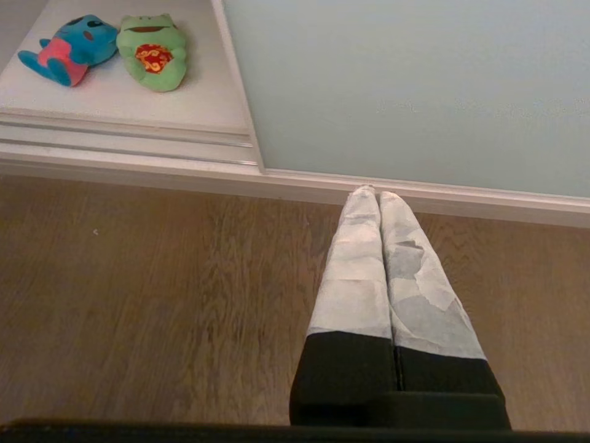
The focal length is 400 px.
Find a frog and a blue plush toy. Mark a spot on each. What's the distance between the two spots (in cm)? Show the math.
Frog: pixel (152, 40), depth ≈ 76.0 cm
Blue plush toy: pixel (81, 45), depth ≈ 75.4 cm
Gap in the image plane ≈ 13.6 cm
Depth gap = 76.0 - 75.4 = 0.6 cm
Total distance = sqrt(gap in the image plane^2 + depth gap^2) = sqrt(13.6^2 + 0.6^2) = 13.6 cm
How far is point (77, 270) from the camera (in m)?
0.708
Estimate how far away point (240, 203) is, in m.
0.777
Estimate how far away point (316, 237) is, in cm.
75.0
